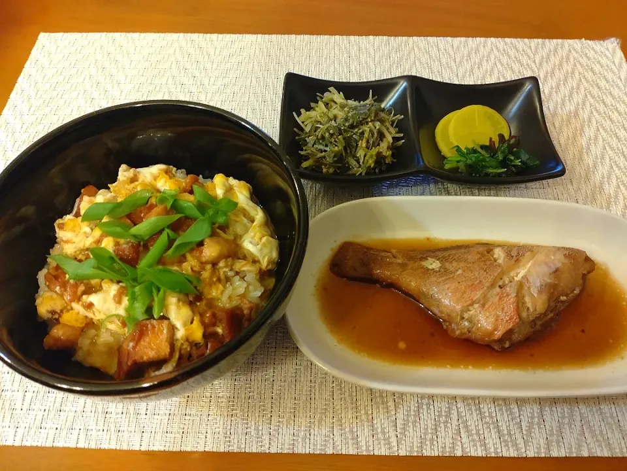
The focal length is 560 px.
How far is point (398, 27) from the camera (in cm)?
39.8
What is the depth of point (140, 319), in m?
0.218
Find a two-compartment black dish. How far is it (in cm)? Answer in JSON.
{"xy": [424, 123], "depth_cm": 33.3}
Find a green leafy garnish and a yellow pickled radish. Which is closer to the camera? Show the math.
Green leafy garnish: pixel (147, 268), depth ≈ 22.0 cm
Yellow pickled radish: pixel (477, 126), depth ≈ 32.1 cm
Comparison: 22.0 < 32.1
Closer to the camera: green leafy garnish
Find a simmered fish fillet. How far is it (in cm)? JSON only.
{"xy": [477, 285], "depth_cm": 26.7}
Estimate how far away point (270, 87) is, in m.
0.357
